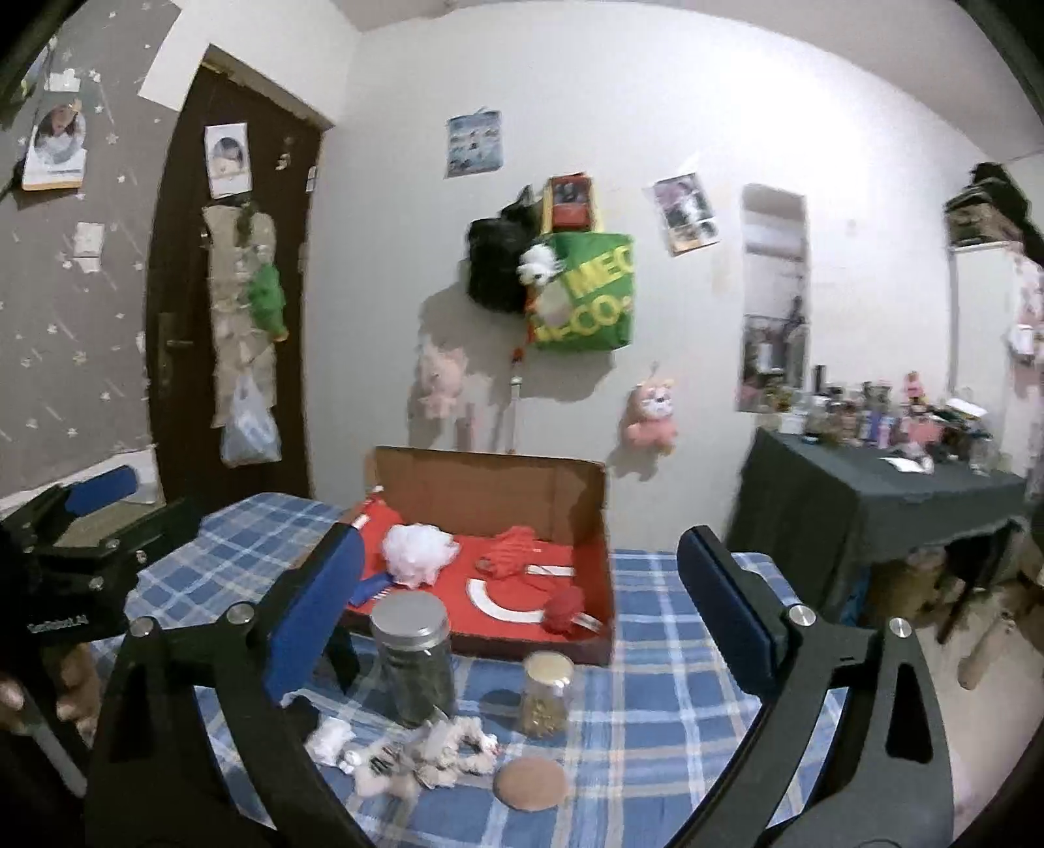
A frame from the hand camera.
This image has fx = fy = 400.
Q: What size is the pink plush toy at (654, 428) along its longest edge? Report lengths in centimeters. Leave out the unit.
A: 23.1
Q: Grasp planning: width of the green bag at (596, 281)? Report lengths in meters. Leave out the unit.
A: 0.274
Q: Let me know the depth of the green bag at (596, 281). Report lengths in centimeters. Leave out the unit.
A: 114.3
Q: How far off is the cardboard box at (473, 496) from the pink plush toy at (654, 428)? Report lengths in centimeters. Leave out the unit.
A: 88.1
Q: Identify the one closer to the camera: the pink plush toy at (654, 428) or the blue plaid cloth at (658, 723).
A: blue plaid cloth
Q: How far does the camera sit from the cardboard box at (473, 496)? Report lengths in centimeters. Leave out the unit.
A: 60.6
